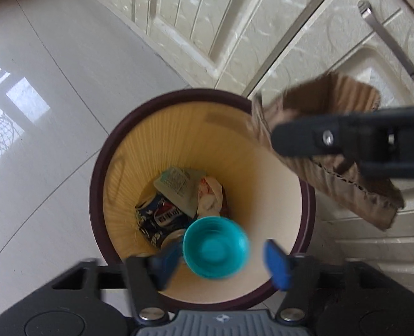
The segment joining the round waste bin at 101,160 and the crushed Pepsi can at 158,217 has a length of 231 millimetres.
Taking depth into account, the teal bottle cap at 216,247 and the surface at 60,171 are 448 millimetres apart.
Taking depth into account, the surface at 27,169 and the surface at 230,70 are 481 millimetres apart.
